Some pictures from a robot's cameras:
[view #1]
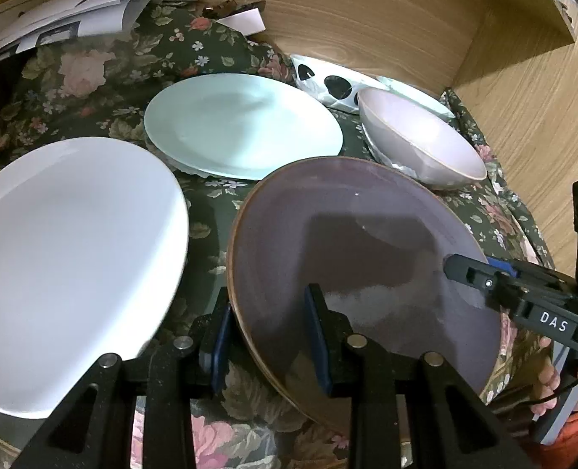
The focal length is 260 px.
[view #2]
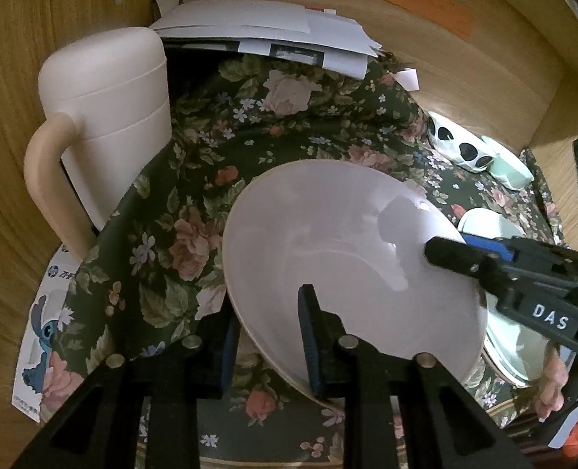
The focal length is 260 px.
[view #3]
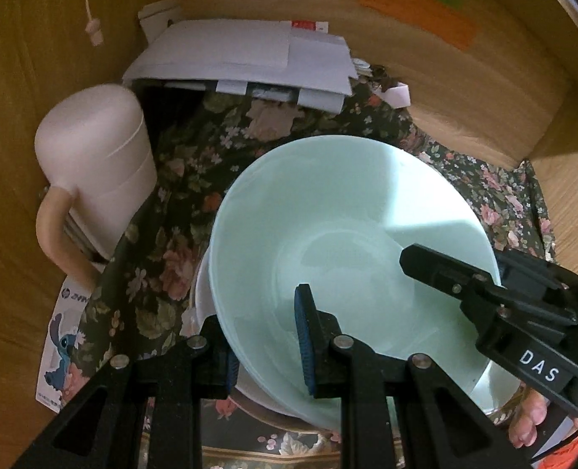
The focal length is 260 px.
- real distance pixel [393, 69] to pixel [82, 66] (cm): 41.8
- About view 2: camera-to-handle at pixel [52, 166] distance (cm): 7.3
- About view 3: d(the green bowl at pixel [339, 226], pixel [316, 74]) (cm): 13.9
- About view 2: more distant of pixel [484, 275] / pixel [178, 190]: pixel [178, 190]
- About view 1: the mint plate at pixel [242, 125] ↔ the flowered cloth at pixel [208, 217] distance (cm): 11.8
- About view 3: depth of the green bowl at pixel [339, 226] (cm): 15.1
